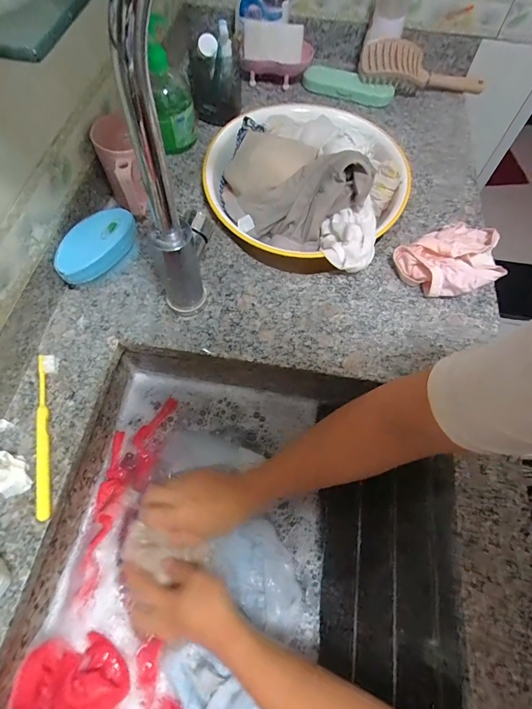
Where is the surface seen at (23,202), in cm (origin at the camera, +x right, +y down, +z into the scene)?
(-25.0, -15.6, 37.5)

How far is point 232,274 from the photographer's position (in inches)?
19.25

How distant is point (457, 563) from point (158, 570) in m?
0.311

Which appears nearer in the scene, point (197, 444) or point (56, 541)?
point (56, 541)

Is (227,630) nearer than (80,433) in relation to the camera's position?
Yes

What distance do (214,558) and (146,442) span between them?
169 millimetres

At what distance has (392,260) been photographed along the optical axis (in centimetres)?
50.7

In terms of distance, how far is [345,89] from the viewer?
64.4 cm

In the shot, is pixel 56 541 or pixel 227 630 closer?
pixel 227 630

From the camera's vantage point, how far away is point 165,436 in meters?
0.491

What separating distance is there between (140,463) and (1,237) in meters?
0.298

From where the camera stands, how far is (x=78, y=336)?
1.447 feet

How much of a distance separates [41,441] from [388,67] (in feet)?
2.551

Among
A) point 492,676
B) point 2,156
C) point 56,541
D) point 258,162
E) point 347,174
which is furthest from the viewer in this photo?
point 258,162

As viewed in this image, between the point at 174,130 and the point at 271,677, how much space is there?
26.46 inches

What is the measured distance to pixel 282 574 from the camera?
41.4 centimetres

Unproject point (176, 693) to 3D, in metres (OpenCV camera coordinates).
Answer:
(-0.091, 0.342, 0.368)

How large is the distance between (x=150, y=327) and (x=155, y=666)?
1.199 feet

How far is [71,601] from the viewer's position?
39.4 cm

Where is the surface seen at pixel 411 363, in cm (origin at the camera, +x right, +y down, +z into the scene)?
(17.6, 1.1, 44.1)

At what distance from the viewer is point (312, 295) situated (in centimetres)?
47.9

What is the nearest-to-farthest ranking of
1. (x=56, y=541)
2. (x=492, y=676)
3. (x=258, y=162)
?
1. (x=492, y=676)
2. (x=56, y=541)
3. (x=258, y=162)

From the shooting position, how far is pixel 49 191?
1.350ft
